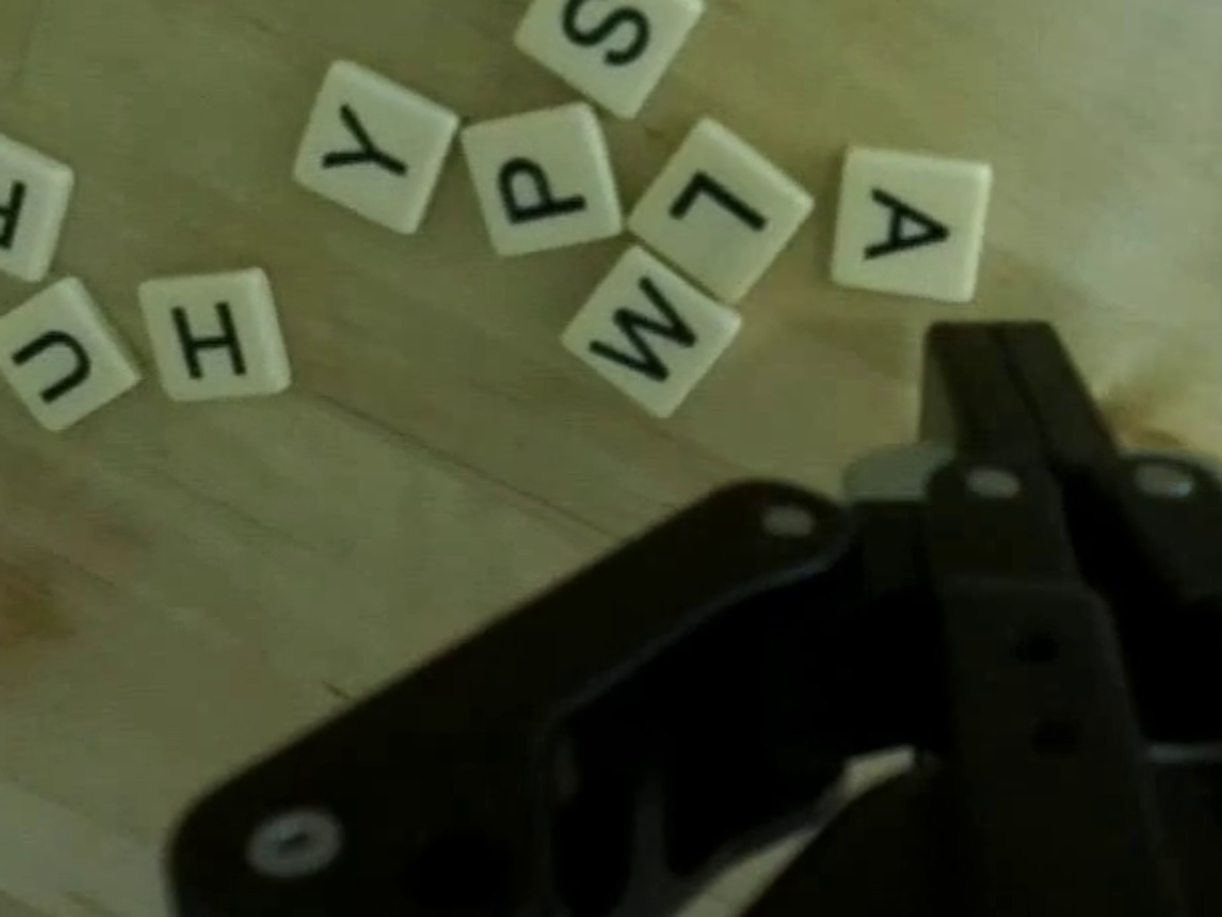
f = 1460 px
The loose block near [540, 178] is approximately 2 cm in width.
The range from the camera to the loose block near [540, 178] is 20 cm.
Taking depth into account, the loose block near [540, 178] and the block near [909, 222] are 5 cm apart.
